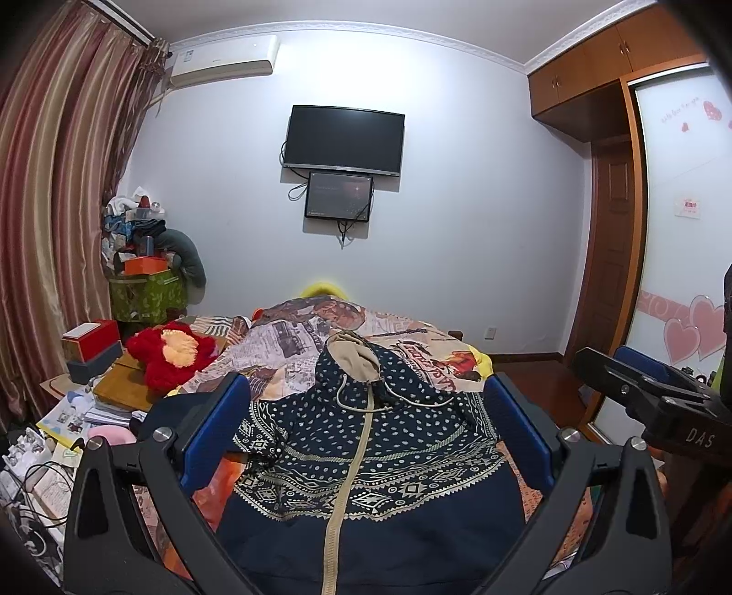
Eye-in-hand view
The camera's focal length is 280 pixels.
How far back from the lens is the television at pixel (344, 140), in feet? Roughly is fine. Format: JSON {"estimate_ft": 5}
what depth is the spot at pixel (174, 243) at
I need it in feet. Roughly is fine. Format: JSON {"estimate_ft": 5}
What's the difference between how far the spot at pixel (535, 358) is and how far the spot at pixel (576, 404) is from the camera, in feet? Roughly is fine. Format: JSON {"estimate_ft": 2}
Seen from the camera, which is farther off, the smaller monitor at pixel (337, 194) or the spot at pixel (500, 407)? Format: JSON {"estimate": "smaller monitor at pixel (337, 194)"}
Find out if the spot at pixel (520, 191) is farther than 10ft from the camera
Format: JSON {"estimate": false}
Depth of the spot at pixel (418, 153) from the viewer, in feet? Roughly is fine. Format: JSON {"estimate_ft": 6}
